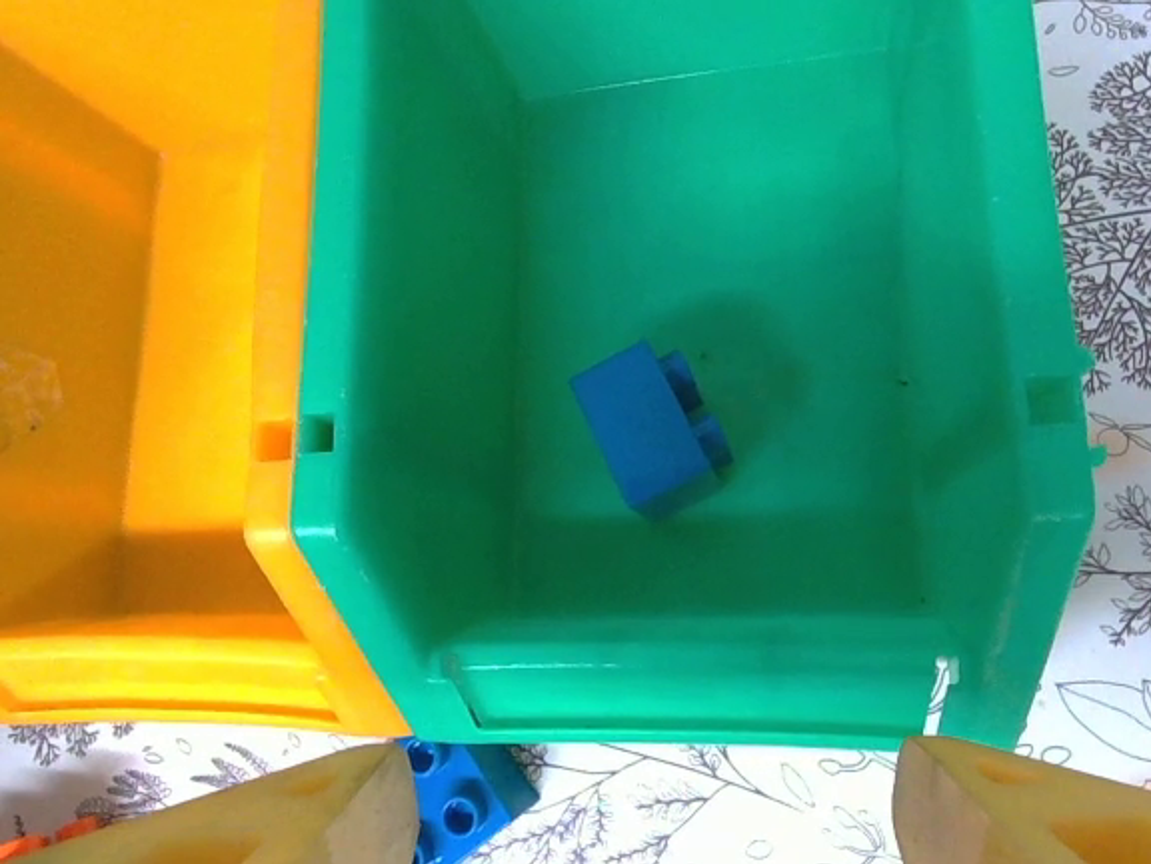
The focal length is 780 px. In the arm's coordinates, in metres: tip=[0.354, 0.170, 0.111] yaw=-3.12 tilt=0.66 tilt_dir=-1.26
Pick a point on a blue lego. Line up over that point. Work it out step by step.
Blue lego: pixel (454, 811)
Going straight down, the gripper lands at: (721, 720)
Gap right in the picture ≈ -0.063 m
Gap up in the picture ≈ -0.022 m
Picture right, in the arm's axes = (cos(yaw), sin(yaw)) = (cos(-3.12), sin(-3.12)) = (-1.000, -0.022)
Picture up, in the arm's axes = (-sin(yaw), cos(yaw)) = (0.022, -1.000)
Move = gap right × picture right + gap up × picture up = -0.063 × (-1.000, -0.022) + (-0.022) × (0.022, -1.000) = (0.063, 0.023) m
New position = tip + move = (0.354, 0.170) + (0.063, 0.023) = (0.417, 0.193) m
Length of the move = √(0.063² + 0.023²) = 0.067 m
Lined up to begin with (within 0.02 m)? 0.067 ≥ 0.02, so no
